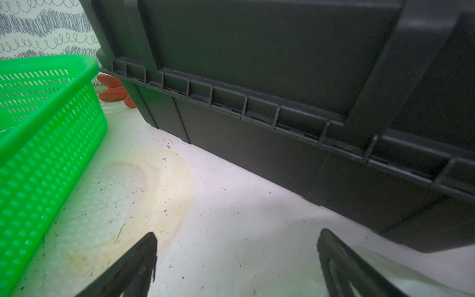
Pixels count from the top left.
With respect to the fingers, the empty green basket at (38, 154) is located on the left.
The gripper is lined up with the black toolbox at (282, 77) once it moves 31 mm to the right and 76 mm up.
Measured from the camera, the empty green basket at (38, 154) is 162 mm away.
The depth of the black toolbox at (282, 77) is 112 mm.
